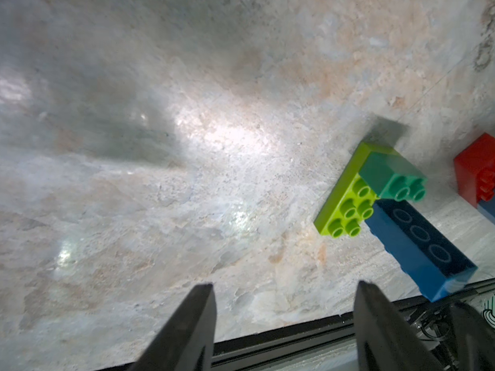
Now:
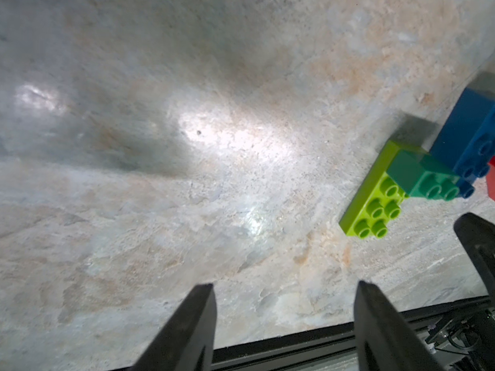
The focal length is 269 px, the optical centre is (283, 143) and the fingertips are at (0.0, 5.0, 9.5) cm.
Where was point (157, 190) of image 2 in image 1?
[123, 193]
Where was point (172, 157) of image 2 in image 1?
[139, 160]
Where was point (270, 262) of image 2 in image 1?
[245, 262]
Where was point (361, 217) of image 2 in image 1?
[335, 216]
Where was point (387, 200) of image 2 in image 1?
[359, 200]
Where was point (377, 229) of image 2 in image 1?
[351, 228]
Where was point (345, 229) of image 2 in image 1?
[320, 229]
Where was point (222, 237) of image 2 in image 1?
[194, 238]
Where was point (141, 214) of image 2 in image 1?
[107, 217]
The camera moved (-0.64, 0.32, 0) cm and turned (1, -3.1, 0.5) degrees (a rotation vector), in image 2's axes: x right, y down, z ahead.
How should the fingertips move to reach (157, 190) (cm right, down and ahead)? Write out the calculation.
Match in image 1: (123, 193)
Lens distortion: small
With the camera's turn undone = (123, 193) rotated by (-1, 3.1, -0.5) degrees = (142, 198)
Disparity in x = 142 - 157 = -15 px
Pixels from centre = 142 - 283 = -141 px
Depth = (focal length * move right - pixels from centre * move ahead) / disparity = (269 * (-0.64) - (-141) * 0) / (-15) = (-172.16 - 0) / (-15) = -172.16 / (-15) = 11.5 cm
Right of the camera = (x - centre x) * depth / focal length = (157 - 283) * 11.5 / 269 = -5.4 cm
Down from the camera = (y - centre y) * depth / focal length = (190 - 143) * 11.5 / 269 = 2.0 cm
From the fingertips = (right, down, depth) - fingertips = (-5.4, 2.0, 11.5) - (0.0, 5.0, 9.5) = (-5.4, -3.0, 2.0) cm
Between the fingers? no
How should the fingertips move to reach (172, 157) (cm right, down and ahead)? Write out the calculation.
Match in image 1: (139, 160)
Lens distortion: small
With the camera's turn undone = (139, 160) rotated by (-1, 3.1, -0.5) degrees = (157, 165)
Disparity in x = 157 - 172 = -15 px
Pixels from centre = 157 - 283 = -126 px
Depth = (focal length * move right - pixels from centre * move ahead) / disparity = (269 * (-0.64) - (-126) * 0) / (-15) = (-172.16 - 0) / (-15) = -172.16 / (-15) = 11.5 cm
Right of the camera = (x - centre x) * depth / focal length = (172 - 283) * 11.5 / 269 = -4.7 cm
Down from the camera = (y - centre y) * depth / focal length = (157 - 143) * 11.5 / 269 = 0.6 cm
From the fingertips = (right, down, depth) - fingertips = (-4.7, 0.6, 11.5) - (0.0, 5.0, 9.5) = (-4.7, -4.4, 2.0) cm
Between the fingers? no
